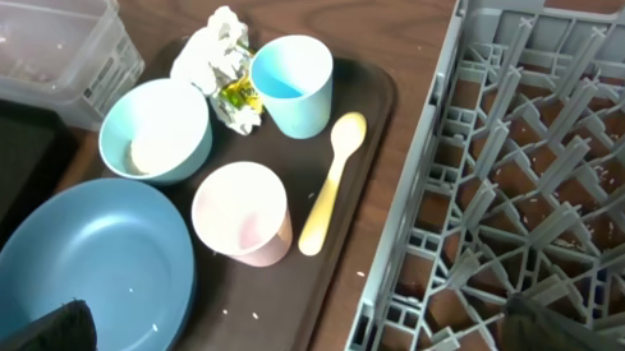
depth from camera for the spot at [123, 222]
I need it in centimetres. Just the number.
41.7
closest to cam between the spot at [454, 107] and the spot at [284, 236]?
spot at [284, 236]
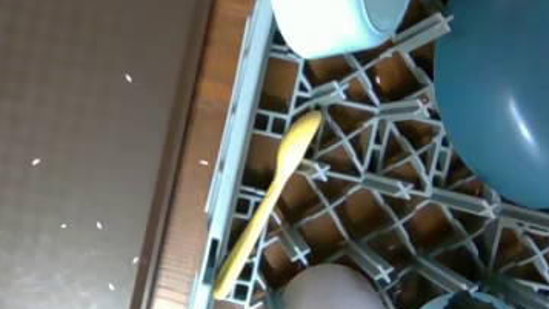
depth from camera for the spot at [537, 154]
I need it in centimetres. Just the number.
32.8
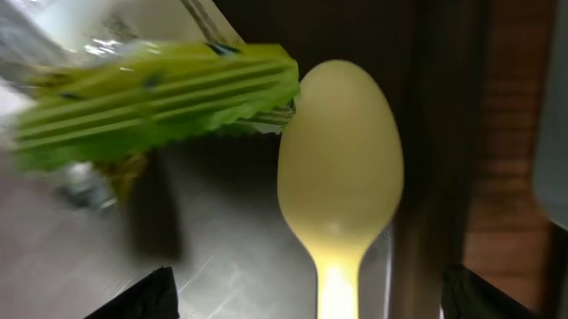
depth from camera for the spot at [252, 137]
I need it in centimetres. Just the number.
9.9
